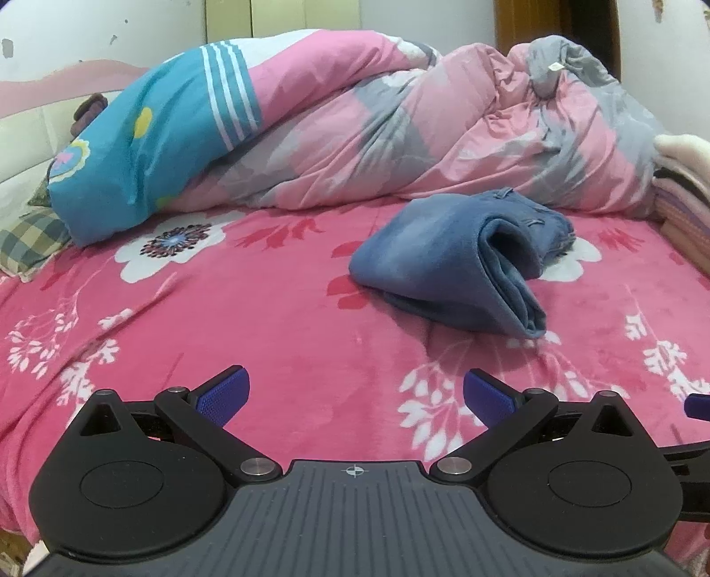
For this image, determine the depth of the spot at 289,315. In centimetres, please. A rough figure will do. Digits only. 26
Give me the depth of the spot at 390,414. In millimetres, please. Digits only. 194
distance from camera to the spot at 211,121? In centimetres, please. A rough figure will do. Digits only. 37
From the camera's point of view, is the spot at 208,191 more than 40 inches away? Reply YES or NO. NO.
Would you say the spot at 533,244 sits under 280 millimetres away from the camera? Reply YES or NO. YES.
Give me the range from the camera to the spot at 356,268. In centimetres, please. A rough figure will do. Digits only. 28
